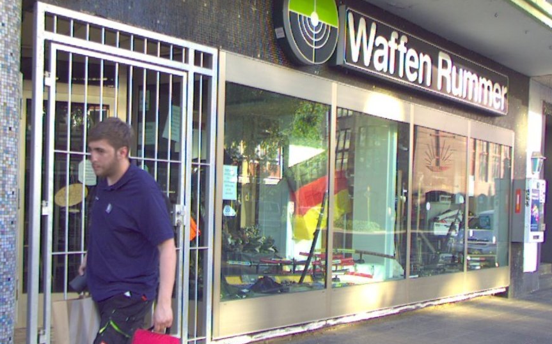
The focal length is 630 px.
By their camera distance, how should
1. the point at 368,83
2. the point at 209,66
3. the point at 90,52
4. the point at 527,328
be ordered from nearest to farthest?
the point at 90,52 < the point at 209,66 < the point at 368,83 < the point at 527,328

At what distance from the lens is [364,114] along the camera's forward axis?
8610mm

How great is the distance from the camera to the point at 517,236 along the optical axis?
434 inches

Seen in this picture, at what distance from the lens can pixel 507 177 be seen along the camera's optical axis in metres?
11.2

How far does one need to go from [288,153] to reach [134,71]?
256 centimetres

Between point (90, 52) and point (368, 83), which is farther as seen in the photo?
point (368, 83)

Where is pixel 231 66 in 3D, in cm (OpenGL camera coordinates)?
(-40, 89, -567)

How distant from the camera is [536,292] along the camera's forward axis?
11.5m

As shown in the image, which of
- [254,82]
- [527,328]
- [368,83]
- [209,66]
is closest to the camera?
[209,66]

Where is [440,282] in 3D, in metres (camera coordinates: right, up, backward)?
(2.18, -1.45, -8.92)

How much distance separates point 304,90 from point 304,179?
1.71 meters

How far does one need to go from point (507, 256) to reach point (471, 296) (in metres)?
1.20

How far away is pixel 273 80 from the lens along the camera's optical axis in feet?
20.2

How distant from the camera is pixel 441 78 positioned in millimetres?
8544

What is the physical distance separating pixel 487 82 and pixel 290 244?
12.7 ft

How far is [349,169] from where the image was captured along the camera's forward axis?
8.97m

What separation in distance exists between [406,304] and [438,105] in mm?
2608

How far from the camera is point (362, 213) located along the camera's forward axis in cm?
860

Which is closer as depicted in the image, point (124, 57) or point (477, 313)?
point (124, 57)

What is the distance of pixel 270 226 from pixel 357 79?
200cm

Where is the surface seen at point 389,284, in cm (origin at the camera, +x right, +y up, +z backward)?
(134, -131, -785)

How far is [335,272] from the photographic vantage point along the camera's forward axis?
783 centimetres
